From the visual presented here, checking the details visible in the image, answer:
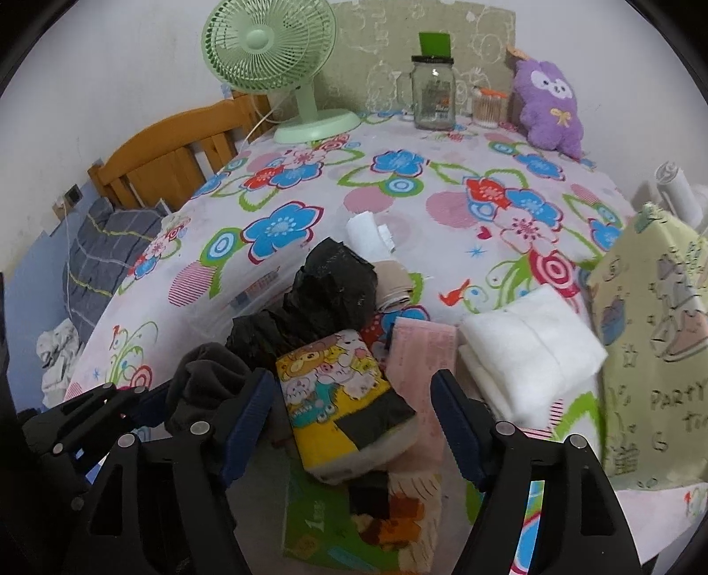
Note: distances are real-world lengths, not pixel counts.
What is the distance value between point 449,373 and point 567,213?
0.872 feet

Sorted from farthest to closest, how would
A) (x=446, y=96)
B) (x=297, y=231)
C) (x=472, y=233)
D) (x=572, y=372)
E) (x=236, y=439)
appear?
(x=446, y=96)
(x=297, y=231)
(x=472, y=233)
(x=572, y=372)
(x=236, y=439)

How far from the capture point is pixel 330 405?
0.116 m

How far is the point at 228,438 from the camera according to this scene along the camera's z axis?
2.73 inches

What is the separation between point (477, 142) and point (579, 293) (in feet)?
1.009

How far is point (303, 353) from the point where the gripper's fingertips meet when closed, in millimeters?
32

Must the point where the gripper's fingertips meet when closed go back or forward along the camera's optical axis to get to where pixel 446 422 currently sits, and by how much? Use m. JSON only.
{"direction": "back", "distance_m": 0.036}

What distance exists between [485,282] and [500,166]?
21.9cm

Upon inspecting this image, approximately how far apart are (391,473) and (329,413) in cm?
3.9

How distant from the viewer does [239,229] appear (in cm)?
27.0

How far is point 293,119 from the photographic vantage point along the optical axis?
46.3 centimetres

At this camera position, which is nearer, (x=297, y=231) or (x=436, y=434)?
(x=436, y=434)

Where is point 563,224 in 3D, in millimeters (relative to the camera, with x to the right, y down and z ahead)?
(222, -83, 214)

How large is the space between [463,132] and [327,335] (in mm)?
432

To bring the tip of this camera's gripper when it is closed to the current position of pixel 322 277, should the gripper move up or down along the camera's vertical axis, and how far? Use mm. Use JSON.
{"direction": "up", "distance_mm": 51}

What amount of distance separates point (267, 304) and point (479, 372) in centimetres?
13.7

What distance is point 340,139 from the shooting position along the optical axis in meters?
0.395

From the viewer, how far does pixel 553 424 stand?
4.61 inches

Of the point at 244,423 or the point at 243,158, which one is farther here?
the point at 243,158

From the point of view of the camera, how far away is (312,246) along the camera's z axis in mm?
234

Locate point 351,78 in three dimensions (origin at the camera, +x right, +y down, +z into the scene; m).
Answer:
(-0.001, -0.482, 0.437)

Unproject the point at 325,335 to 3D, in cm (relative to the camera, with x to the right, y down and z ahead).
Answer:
(-1.6, 1.9, 16.0)

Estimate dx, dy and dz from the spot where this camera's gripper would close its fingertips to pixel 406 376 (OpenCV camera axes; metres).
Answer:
(0.029, 0.004, 0.015)

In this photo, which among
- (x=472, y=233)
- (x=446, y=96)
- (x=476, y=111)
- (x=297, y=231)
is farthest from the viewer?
(x=476, y=111)

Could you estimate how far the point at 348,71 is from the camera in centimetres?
42.3

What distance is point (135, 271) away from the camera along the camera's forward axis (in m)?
0.269

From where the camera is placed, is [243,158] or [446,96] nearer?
[446,96]
